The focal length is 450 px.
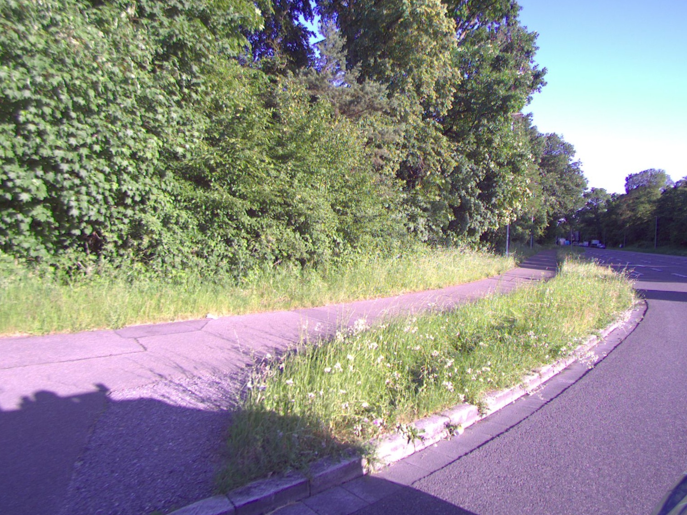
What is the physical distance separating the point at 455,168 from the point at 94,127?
17.0 metres

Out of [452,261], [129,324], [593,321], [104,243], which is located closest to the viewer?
[129,324]

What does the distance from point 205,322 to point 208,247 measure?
96.3 inches

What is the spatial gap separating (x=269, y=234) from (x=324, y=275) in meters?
1.92

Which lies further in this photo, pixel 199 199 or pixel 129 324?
pixel 199 199

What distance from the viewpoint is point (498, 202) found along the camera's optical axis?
75.0 feet

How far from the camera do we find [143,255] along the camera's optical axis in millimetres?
9128

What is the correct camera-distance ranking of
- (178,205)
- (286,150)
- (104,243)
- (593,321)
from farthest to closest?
(286,150) > (178,205) > (104,243) > (593,321)

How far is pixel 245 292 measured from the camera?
910cm

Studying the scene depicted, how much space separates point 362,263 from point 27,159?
778cm

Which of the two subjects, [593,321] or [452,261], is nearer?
[593,321]

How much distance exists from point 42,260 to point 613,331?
1070 centimetres

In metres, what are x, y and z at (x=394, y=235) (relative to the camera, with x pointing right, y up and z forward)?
(1.74, 0.73, 15.61)

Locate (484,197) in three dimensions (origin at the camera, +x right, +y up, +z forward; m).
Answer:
(6.82, 2.79, 22.04)

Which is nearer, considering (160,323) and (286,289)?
(160,323)

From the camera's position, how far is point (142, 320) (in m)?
6.74

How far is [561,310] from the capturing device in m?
7.85

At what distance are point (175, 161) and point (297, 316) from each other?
4.80m

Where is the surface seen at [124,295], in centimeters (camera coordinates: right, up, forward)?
(-345, -57, 706)

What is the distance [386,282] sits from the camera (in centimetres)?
1206

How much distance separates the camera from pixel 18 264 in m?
7.27

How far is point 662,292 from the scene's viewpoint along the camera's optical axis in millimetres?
14798

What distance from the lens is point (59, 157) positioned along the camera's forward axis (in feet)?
23.2
